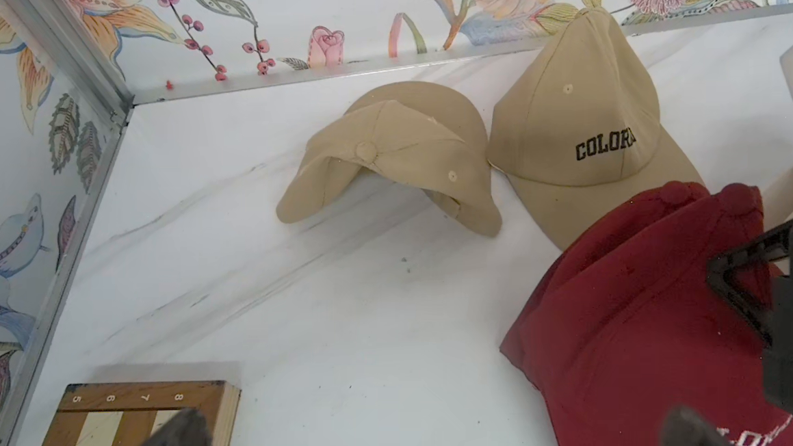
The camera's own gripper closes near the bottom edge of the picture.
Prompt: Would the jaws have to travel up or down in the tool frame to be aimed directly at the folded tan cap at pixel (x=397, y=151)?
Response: Down.

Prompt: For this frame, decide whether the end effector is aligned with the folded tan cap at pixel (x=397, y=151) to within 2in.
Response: Nope.

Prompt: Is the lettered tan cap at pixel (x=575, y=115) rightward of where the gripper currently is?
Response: Yep.

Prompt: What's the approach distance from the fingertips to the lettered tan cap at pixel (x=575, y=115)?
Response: 32.5cm.

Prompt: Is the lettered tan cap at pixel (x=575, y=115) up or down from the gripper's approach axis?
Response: Down.

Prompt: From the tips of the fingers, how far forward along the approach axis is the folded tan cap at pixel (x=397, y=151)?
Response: 26.2cm.

